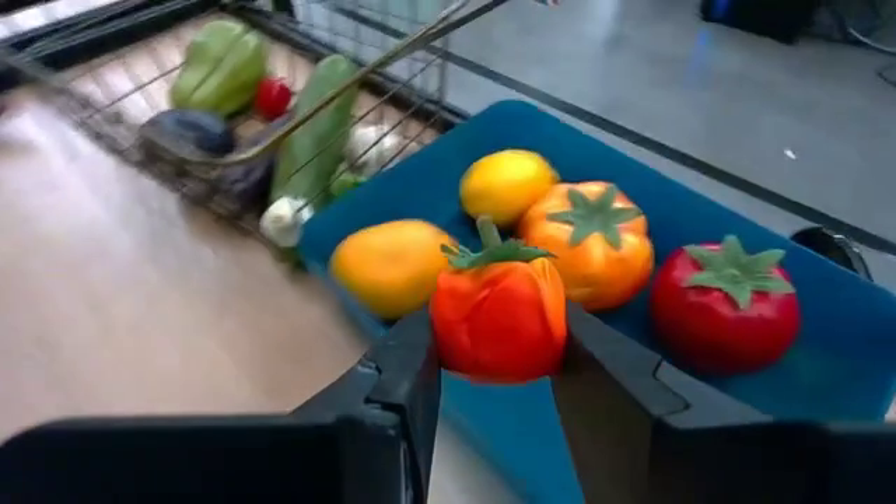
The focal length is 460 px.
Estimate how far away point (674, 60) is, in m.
2.079
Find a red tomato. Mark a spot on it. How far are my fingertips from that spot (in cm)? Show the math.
Where the fingertips would meet: pixel (492, 331), depth: about 10.9 cm
Red tomato: pixel (724, 304), depth: about 22.2 cm
Forward = object depth - fingertip depth = 22.2 - 10.9 = 11.3 cm
Right of the fingertips: about 12.5 cm
Down from the fingertips: about 0.6 cm
Distance = sqrt(forward^2 + right^2 + down^2) = sqrt(11.3^2 + 12.5^2 + 0.6^2) = 16.9 cm
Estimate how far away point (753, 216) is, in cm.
145.1
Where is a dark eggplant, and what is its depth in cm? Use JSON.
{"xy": [189, 135], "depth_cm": 32.9}
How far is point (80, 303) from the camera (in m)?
0.303
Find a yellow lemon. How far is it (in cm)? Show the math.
Pixel: (507, 184)
Edges: (469, 214), (538, 153)
Apparent size = sqrt((538 - 469)^2 + (214 - 153)^2) = 92 px
Actual size: about 6.3 cm
Distance = focal length * actual size / apparent size = 460 * 6.3 / 92 = 31.5 cm
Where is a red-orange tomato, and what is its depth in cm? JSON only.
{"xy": [500, 311], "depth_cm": 8.9}
